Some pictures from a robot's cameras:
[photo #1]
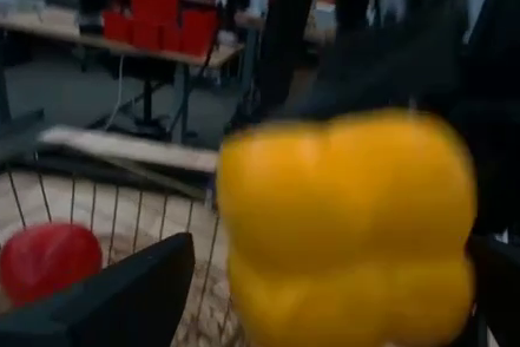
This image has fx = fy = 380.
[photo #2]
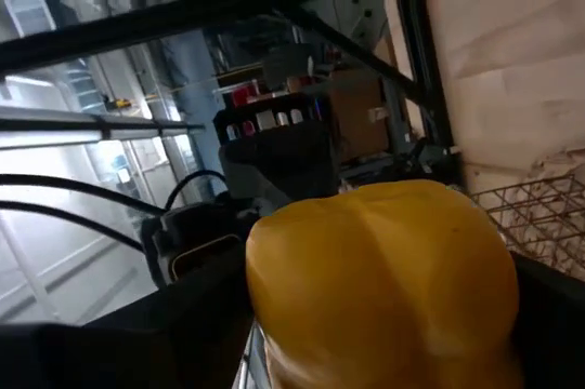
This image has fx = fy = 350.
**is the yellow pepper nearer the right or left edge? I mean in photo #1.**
right

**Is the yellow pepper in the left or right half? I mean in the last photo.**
right

